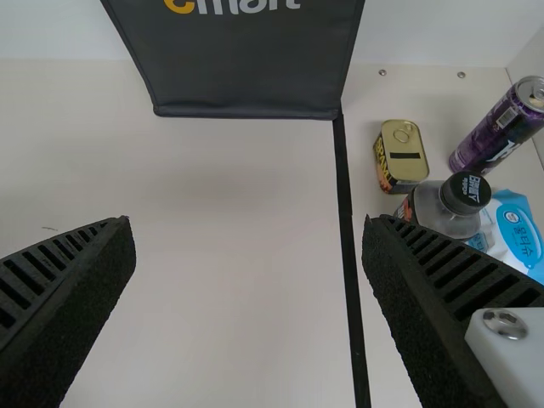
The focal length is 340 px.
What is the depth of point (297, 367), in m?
0.393
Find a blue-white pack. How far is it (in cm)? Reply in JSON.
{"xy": [508, 237], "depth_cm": 41.1}
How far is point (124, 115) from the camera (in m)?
0.547
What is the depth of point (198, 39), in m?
0.423
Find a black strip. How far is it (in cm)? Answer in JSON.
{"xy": [361, 387], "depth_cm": 38.6}
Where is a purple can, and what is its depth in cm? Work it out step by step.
Pixel: (514, 119)
Opposite edges: (487, 115), (519, 144)
Size in the image = √((519 - 487)² + (144 - 115)²) = 43 px
Physical size ≈ 5.4 cm
Depth = focal length × physical size / size in the image = 340 × 5.4 / 43 = 42.7 cm
